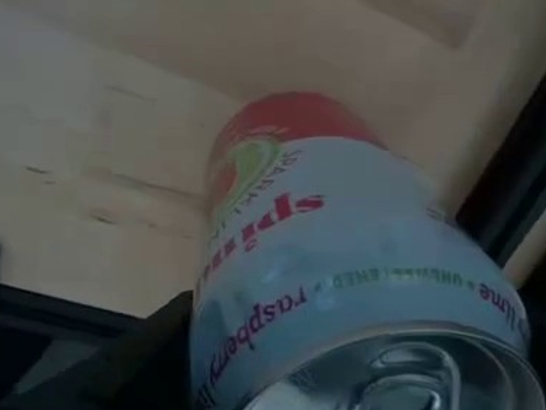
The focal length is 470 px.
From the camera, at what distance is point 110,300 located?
0.195 m

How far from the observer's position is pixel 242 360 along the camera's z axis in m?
0.068

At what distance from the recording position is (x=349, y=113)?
148 millimetres

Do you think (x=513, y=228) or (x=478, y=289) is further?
(x=513, y=228)

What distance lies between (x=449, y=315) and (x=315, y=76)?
11.7cm

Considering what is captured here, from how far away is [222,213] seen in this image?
9.9 centimetres

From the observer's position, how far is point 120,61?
0.513ft

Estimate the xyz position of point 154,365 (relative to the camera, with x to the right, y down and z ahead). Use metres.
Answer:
(-0.018, 0.024, 0.069)

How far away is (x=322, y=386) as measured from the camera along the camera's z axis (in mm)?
72

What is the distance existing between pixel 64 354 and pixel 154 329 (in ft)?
0.470

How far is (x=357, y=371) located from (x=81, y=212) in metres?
0.137

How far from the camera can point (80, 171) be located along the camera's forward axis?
17.0 cm

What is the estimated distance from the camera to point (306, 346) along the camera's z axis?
64mm

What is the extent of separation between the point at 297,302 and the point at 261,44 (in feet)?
0.370

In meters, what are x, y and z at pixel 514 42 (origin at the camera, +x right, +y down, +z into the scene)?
(0.088, -0.059, 0.167)

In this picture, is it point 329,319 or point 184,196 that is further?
point 184,196

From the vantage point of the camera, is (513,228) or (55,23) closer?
(55,23)

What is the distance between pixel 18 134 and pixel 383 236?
0.138 meters

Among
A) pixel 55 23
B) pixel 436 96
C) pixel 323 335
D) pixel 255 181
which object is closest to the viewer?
pixel 323 335

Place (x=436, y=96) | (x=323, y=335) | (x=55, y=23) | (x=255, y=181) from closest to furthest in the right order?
(x=323, y=335) → (x=255, y=181) → (x=55, y=23) → (x=436, y=96)

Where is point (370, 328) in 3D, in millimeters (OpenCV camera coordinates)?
(13, 17, 63)

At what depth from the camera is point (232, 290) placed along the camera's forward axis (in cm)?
7.7

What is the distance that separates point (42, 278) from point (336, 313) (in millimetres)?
158
